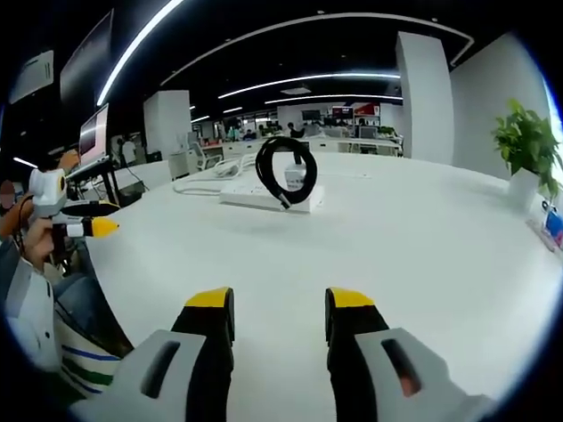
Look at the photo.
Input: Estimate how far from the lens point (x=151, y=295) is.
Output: 14.7 cm
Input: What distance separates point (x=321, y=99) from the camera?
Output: 471.3 cm
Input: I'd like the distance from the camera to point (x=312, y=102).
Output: 483.8 cm
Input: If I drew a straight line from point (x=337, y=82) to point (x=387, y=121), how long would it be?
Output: 180.0 cm
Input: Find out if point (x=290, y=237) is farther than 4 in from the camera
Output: Yes
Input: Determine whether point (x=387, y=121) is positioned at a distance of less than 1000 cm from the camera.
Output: Yes
